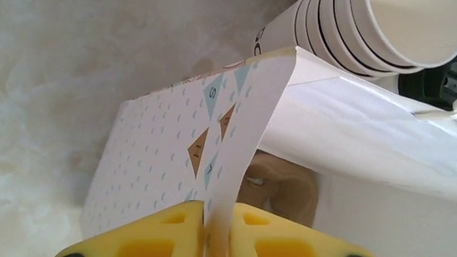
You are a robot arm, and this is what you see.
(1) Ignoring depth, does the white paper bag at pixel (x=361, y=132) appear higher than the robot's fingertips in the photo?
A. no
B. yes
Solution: B
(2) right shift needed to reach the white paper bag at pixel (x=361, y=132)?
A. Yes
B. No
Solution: A
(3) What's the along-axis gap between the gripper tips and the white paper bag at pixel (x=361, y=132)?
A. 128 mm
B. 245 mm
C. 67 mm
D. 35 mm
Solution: C
